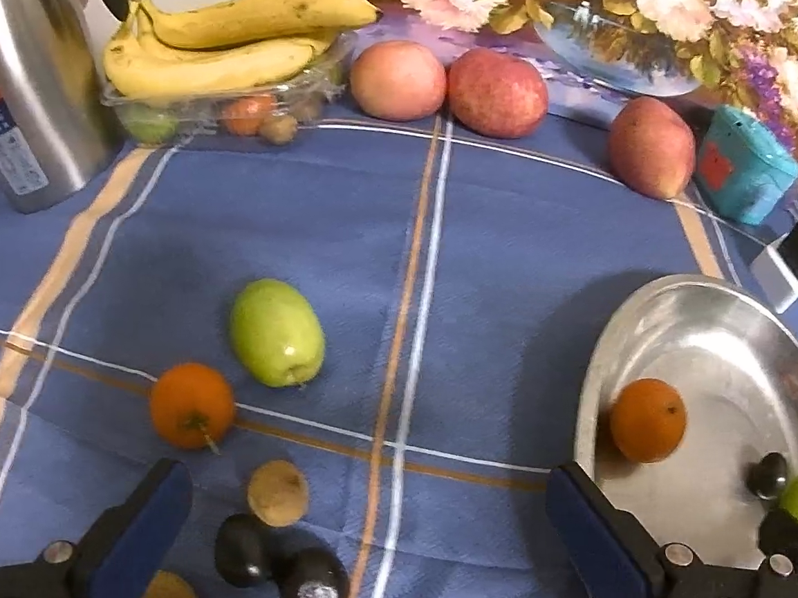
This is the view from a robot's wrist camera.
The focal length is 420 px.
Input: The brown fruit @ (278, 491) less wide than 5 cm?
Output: Yes.
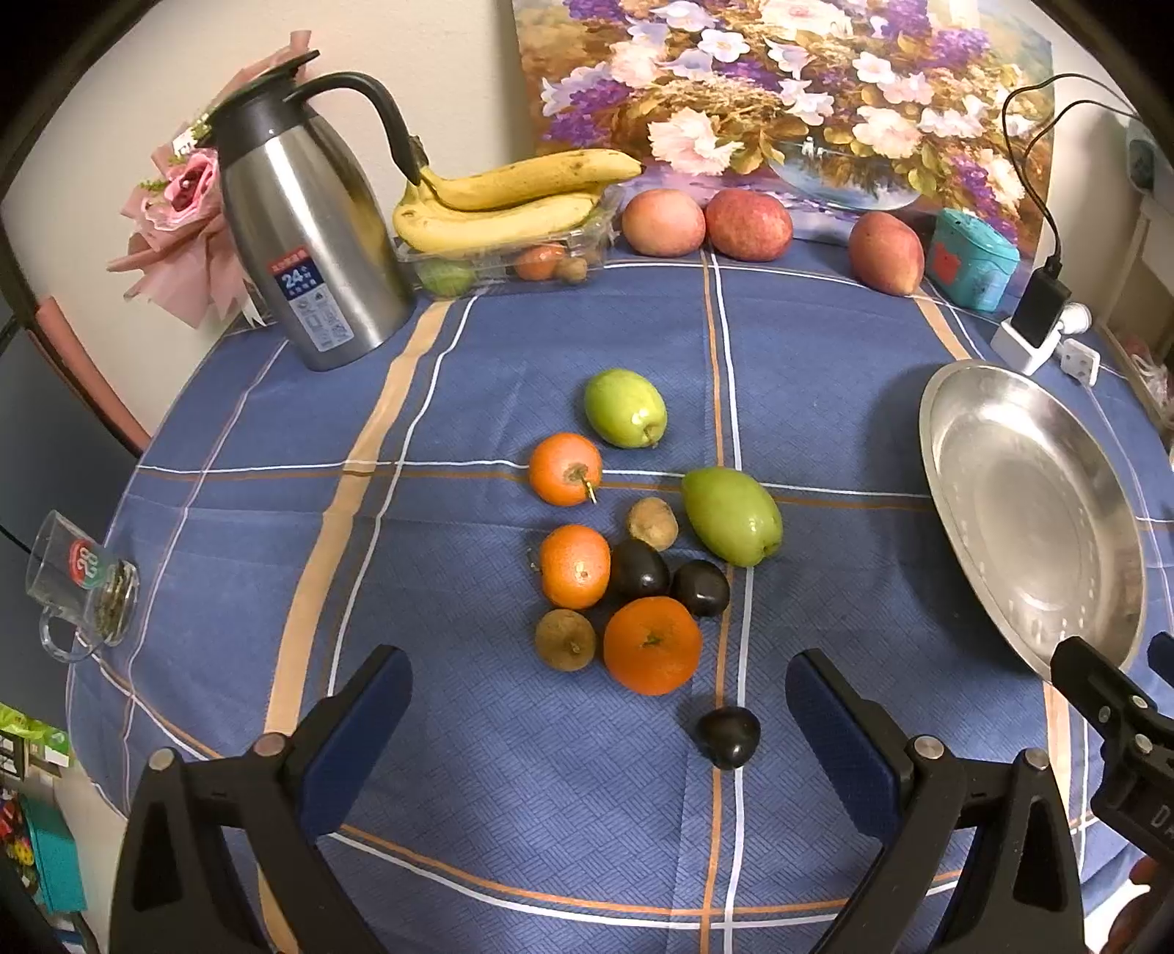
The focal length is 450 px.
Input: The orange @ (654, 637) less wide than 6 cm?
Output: Yes.
